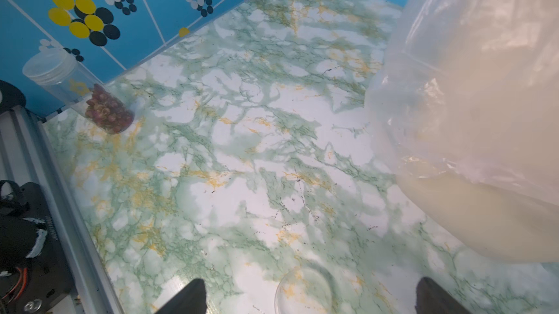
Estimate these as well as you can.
### How deep is the jar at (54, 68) relative to the fingertips, in the gripper's pointing direction?
Estimated 0.248m.

### distance left right from fingers to the jar?
0.338m to the left to line up with the jar.

### Measure how far the jar sits above or below the gripper's centerline in the wrist view.
Go 0.067m up.

